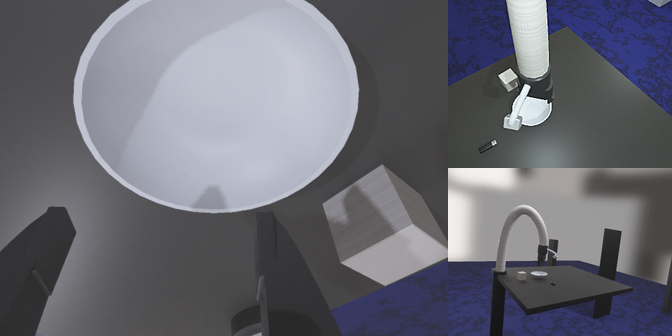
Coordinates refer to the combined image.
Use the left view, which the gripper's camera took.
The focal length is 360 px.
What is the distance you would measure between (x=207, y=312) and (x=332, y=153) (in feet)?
0.788

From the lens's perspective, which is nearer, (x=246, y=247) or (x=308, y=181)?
(x=308, y=181)

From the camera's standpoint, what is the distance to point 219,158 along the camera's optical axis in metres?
0.197

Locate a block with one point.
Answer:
(385, 228)

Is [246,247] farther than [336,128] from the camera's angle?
Yes

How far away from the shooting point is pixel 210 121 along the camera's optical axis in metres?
0.185

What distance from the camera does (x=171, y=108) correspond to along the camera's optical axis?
0.585 feet

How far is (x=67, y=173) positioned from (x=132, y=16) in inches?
4.60

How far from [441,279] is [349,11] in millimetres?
2182

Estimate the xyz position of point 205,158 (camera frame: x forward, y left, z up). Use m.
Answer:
(0.196, 0.010, 0.005)

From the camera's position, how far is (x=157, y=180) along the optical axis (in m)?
0.188

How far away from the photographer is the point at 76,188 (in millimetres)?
221

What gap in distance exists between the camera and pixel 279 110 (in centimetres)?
18.0

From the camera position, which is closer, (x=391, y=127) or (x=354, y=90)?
(x=354, y=90)

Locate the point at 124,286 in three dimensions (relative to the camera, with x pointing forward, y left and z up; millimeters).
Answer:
(306, 85, -101)

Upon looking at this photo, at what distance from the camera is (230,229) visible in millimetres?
255

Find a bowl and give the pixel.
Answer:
(216,98)

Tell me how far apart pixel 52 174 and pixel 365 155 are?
0.604 ft

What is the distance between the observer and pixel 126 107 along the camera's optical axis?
16.9cm
